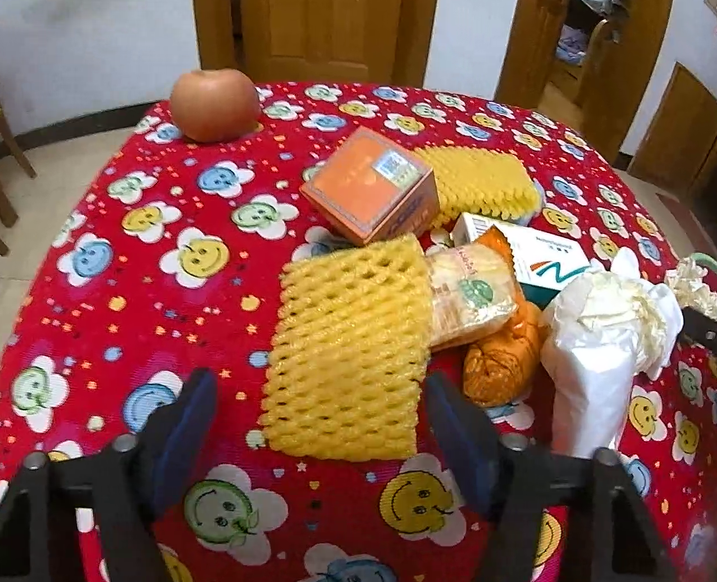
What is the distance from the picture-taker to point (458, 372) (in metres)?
0.15

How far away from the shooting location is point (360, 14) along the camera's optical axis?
120.8 cm

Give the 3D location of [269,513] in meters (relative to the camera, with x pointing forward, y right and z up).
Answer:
(0.104, -0.030, -0.081)

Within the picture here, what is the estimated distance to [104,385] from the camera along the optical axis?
0.12 meters

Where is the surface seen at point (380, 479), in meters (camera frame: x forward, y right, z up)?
(0.118, 0.010, -0.072)

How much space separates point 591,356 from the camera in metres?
0.10

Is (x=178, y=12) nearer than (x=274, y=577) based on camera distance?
No

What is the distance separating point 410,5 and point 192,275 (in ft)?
5.02

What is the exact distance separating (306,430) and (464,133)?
11.58 inches

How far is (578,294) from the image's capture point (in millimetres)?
122

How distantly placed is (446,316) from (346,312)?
0.124 ft

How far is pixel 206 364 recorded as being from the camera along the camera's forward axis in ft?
0.45

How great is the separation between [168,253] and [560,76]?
3.73 m

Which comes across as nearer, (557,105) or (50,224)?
(50,224)

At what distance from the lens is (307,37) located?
1.33m

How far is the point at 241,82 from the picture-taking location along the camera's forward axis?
0.23 m

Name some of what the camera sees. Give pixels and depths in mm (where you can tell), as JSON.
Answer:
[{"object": "orange box", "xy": [371, 187], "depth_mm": 139}, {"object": "yellow foam fruit net", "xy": [348, 343]}, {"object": "snack packet", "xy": [468, 298], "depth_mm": 129}, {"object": "red smiley tablecloth", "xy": [169, 304], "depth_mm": 151}, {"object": "white box", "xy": [533, 253], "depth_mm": 171}, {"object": "apple", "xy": [213, 101], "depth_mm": 217}]

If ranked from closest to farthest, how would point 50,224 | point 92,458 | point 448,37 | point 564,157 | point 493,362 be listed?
point 92,458, point 493,362, point 564,157, point 50,224, point 448,37
